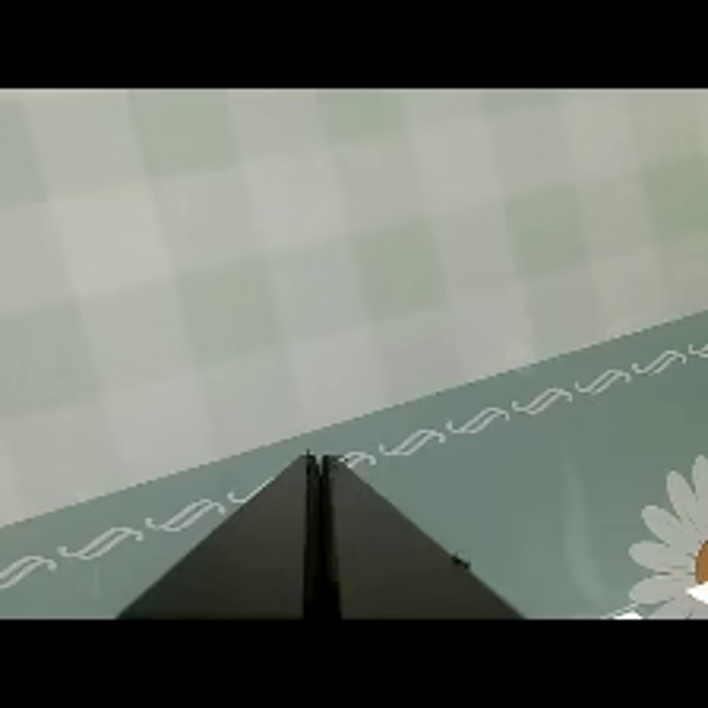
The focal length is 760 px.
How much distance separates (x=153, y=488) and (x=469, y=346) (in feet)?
0.51

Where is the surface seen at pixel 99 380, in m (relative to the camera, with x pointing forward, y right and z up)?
(0.306, -0.093, -0.006)

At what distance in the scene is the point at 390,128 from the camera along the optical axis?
338 millimetres

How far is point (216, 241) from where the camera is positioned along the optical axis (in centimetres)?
31.8

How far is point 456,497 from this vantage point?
35.7 cm

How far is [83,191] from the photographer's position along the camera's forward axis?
30.0 centimetres

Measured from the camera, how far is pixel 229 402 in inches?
12.70

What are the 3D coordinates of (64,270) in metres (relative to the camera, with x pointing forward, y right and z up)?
(0.300, -0.105, 0.038)

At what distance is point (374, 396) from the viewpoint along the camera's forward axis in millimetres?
343

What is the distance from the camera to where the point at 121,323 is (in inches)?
12.12

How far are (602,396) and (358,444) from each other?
13.1cm

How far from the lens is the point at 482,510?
361 millimetres

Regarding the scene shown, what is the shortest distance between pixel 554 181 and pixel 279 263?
0.14 metres

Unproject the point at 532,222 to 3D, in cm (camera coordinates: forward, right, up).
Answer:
(36.4, 9.7, 6.9)

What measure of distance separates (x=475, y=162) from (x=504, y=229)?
34 mm

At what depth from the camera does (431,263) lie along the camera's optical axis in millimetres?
348

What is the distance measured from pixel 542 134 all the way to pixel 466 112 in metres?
0.04

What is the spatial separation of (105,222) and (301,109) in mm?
96
